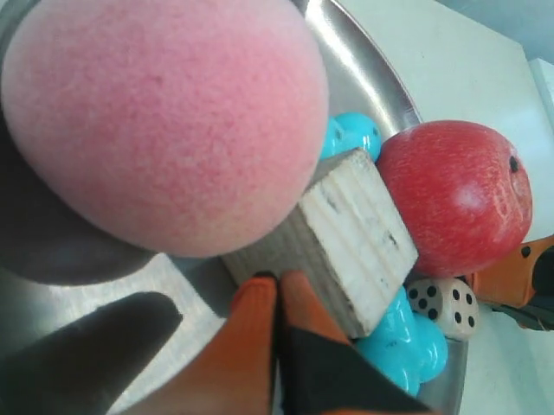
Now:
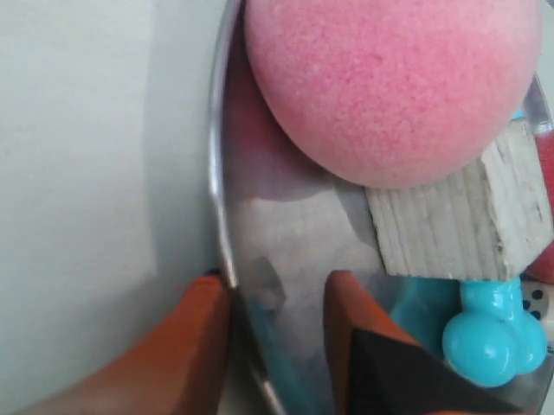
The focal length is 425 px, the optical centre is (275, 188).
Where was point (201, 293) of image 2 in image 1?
on the gripper
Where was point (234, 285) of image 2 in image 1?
moved
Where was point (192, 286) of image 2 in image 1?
on the gripper
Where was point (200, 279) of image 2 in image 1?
on the gripper
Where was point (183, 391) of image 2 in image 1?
on the gripper
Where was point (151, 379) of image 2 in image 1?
on the gripper
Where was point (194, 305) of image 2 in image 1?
on the gripper
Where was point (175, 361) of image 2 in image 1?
on the gripper
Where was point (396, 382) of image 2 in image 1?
on the gripper
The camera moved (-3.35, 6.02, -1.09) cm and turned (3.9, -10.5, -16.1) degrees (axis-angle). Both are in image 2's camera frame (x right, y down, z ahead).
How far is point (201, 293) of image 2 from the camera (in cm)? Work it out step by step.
Match in image 1: it moves with the camera, so can't triangulate
Depth ≈ 9.9 cm
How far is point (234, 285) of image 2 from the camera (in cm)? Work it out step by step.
Match in image 1: it moved, so can't triangulate
Depth ≈ 10.5 cm
